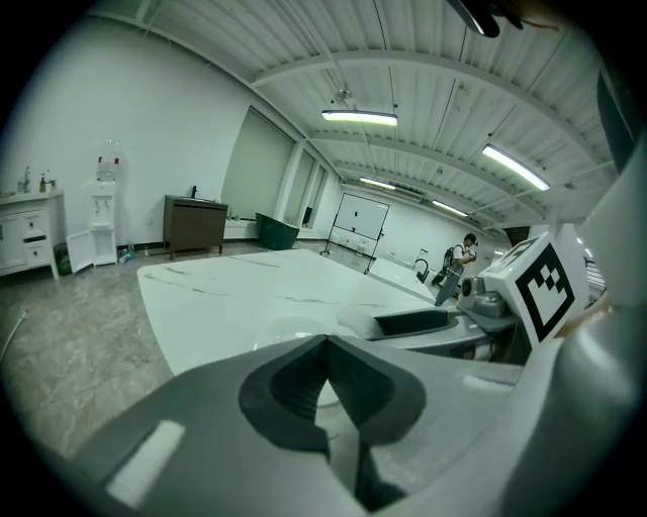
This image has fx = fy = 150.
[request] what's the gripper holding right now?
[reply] it doesn't look like it's holding anything.
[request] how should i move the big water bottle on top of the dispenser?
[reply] lift it upright with both hands
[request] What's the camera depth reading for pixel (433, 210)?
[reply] about 4.01 metres
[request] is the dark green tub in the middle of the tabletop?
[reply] no, it's on the floor over by the wall.
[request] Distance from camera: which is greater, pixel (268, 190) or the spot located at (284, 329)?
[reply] pixel (268, 190)
